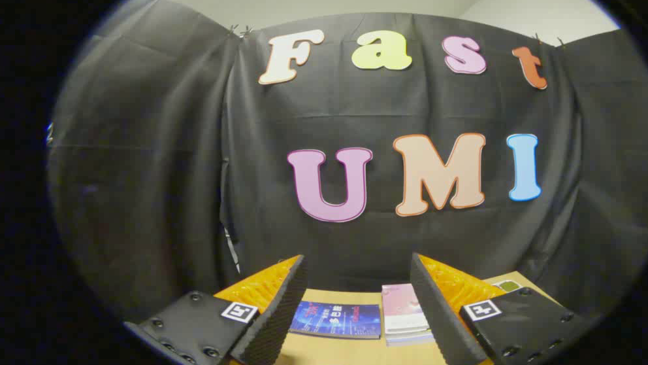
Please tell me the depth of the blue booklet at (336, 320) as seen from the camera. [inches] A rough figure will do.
The camera is 20 in from the blue booklet at (336, 320).
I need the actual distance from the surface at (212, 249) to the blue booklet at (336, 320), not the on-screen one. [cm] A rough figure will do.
The distance is about 60 cm.
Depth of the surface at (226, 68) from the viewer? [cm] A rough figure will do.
I'd say 88 cm.
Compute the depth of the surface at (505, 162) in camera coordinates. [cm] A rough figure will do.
Depth: 61 cm.
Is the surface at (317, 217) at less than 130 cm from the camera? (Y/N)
Y
